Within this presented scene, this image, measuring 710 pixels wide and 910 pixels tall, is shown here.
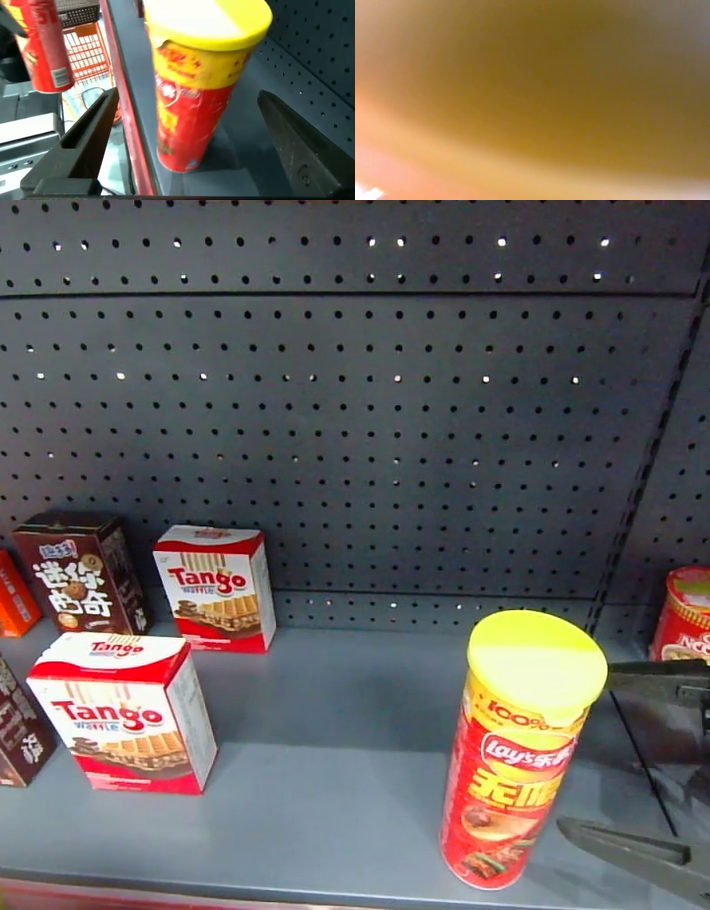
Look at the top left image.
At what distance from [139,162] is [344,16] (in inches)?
13.93

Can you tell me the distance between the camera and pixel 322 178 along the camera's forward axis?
6.8cm

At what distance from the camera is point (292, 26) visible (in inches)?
12.71

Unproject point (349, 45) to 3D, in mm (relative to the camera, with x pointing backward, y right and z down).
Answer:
(-249, 241, -73)

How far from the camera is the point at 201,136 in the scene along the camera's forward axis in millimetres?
165

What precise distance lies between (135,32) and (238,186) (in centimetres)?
40.6

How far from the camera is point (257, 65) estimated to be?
41.3 centimetres

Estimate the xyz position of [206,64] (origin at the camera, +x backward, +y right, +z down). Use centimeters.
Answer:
(-10.0, 1.7, -1.9)

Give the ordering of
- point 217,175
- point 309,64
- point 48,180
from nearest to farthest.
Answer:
point 48,180 < point 217,175 < point 309,64

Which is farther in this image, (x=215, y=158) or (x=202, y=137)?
(x=215, y=158)

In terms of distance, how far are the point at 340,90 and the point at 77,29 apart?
78.3 centimetres

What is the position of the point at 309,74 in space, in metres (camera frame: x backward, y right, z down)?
(-0.308, 0.229, -0.042)

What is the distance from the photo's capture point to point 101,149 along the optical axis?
0.091 metres

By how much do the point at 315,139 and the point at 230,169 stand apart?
0.194 meters

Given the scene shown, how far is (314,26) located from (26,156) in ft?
1.903

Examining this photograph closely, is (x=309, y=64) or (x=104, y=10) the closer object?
(x=309, y=64)

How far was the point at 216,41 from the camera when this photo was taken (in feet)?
0.288

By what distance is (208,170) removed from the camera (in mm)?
254

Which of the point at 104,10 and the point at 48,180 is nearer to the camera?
the point at 48,180

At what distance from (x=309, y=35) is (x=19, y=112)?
0.594 m

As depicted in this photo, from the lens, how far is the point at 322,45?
0.920 ft

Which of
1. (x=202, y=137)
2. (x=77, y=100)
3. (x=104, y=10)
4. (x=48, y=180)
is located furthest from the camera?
(x=77, y=100)

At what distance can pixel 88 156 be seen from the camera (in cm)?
7.8
